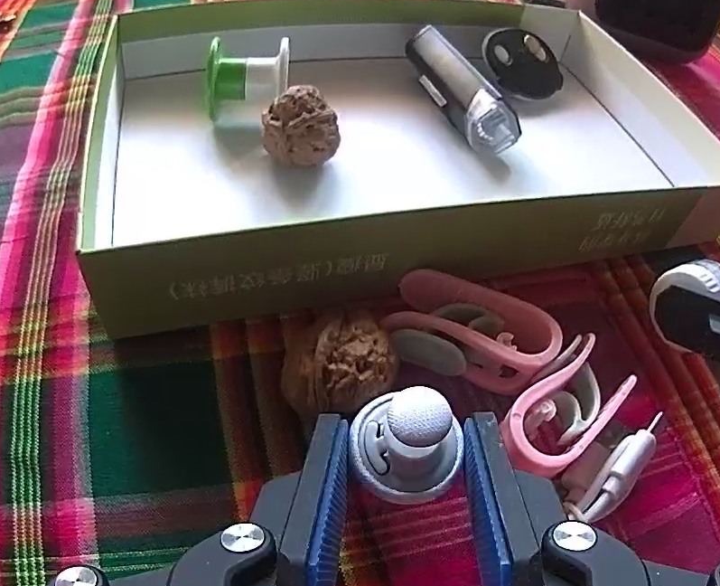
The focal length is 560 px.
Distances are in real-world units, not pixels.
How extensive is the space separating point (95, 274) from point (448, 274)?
0.100 meters

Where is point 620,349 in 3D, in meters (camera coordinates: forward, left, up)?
(0.167, -0.084, -0.019)

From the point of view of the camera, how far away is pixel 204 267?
13.4 centimetres

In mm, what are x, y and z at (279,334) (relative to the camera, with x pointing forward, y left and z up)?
(156, 23, -12)

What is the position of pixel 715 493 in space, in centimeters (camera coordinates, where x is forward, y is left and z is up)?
(13.6, -10.6, -6.2)

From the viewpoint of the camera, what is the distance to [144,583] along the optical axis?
0.072 metres

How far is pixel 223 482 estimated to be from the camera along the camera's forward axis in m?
0.129

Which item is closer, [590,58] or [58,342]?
[58,342]

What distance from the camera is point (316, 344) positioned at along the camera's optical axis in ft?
0.427

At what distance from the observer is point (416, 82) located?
247 mm

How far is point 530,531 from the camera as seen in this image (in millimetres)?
77

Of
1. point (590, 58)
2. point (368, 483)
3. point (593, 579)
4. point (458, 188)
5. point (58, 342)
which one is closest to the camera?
point (593, 579)

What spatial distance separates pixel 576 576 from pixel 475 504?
0.029 meters

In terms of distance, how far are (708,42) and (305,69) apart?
0.921 feet

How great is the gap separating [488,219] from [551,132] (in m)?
0.114

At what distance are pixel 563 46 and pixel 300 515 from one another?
287mm

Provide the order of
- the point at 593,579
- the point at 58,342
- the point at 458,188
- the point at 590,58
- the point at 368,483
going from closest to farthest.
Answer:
the point at 593,579, the point at 368,483, the point at 58,342, the point at 458,188, the point at 590,58

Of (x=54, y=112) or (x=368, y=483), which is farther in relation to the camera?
(x=54, y=112)

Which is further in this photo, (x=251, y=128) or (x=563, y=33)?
(x=563, y=33)

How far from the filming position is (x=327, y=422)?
4.48 inches

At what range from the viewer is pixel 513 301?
0.496 feet

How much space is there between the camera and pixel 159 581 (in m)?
0.073

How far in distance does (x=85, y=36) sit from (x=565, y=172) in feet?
0.848
